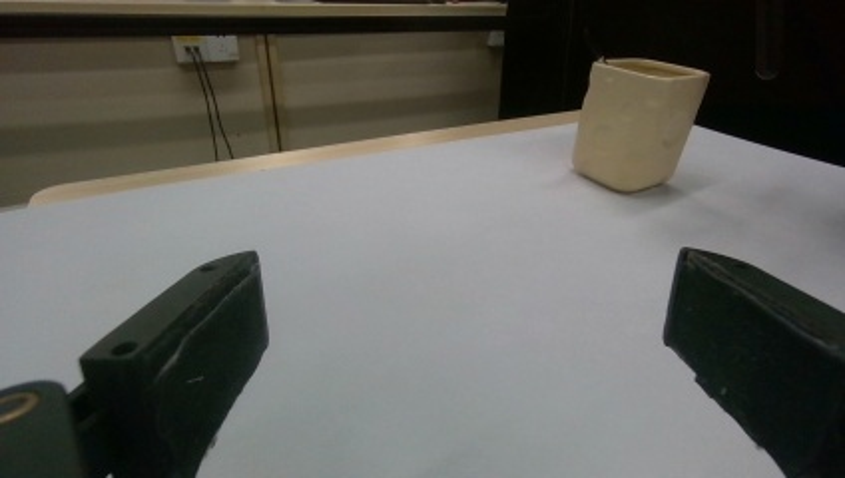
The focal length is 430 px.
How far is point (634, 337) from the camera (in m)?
0.247
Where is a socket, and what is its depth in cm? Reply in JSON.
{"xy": [222, 54], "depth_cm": 126.7}
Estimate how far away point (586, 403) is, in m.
0.207
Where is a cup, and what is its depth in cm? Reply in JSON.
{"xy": [644, 96], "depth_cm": 36.3}
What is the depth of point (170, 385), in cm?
6.1
